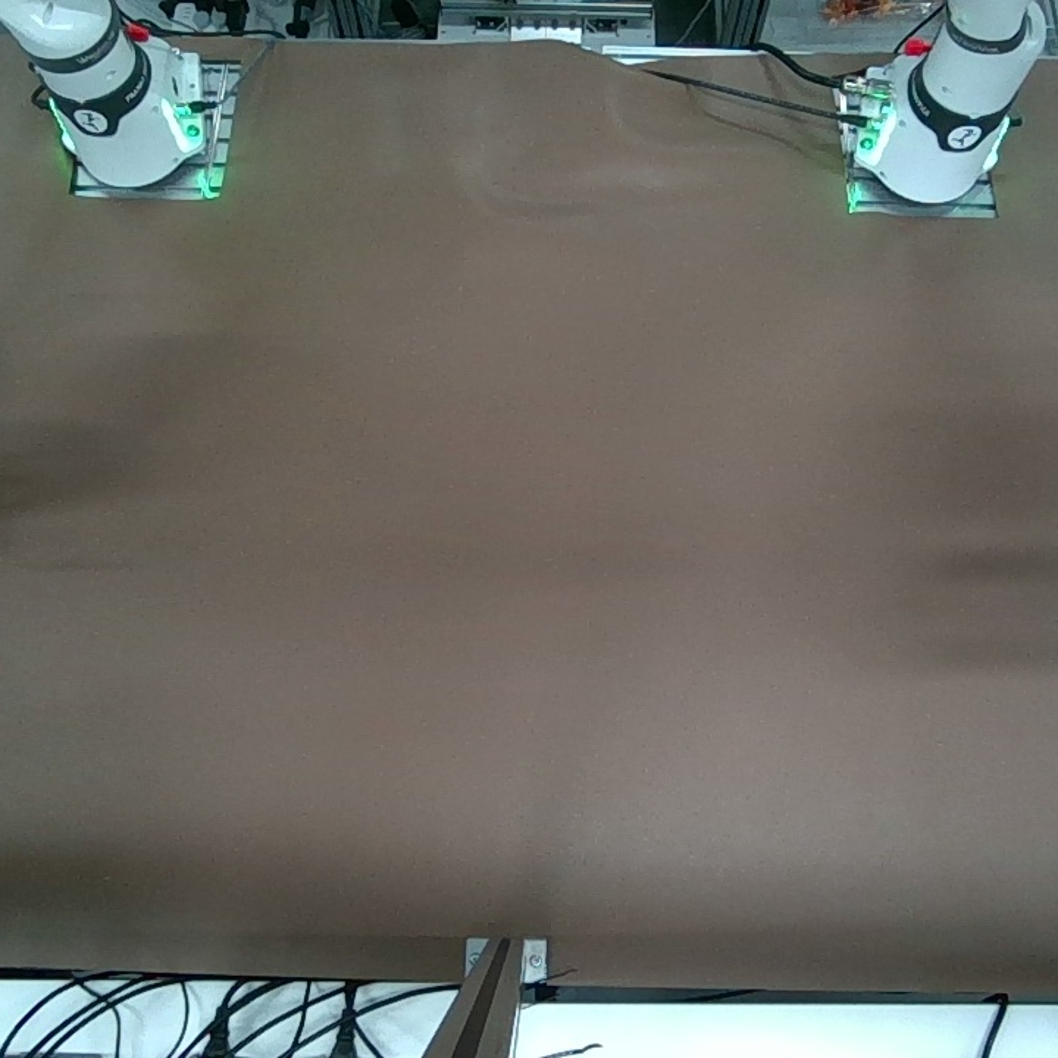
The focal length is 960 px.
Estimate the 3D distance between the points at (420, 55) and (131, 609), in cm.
83.3
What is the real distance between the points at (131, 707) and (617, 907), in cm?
56.0
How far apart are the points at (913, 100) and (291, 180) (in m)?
0.784
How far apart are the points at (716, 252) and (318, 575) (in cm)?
64.5
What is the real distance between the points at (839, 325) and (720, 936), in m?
0.727
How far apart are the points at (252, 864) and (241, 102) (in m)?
0.978
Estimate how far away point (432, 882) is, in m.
0.983
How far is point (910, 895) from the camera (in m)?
0.980
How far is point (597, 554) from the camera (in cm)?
110.0
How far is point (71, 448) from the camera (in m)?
1.145
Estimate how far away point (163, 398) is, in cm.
116.7
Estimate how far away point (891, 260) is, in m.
1.211
